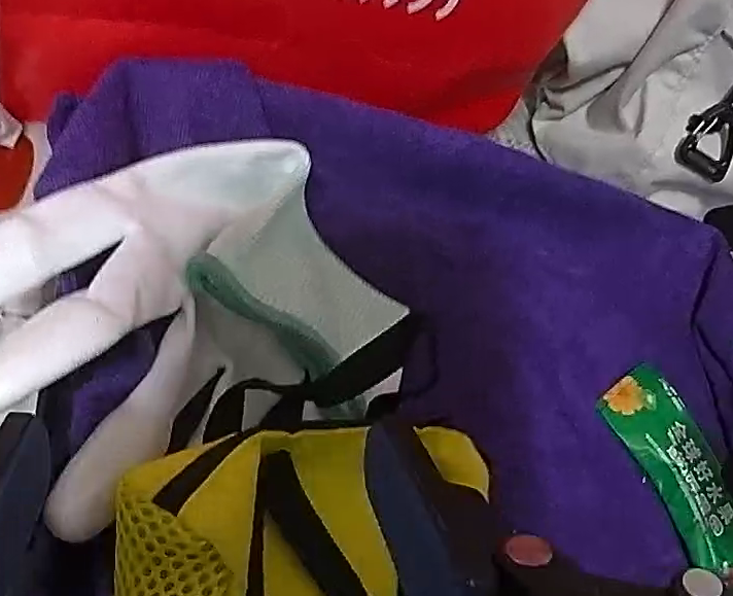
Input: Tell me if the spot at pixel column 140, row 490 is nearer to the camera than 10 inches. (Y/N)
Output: Y
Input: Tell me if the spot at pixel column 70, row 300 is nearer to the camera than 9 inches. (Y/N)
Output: Y
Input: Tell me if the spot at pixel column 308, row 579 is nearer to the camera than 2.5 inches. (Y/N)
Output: N
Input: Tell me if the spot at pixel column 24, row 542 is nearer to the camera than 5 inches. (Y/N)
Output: Y
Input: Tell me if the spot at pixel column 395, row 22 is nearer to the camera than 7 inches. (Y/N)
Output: N
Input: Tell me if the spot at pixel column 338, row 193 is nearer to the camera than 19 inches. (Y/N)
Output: Y
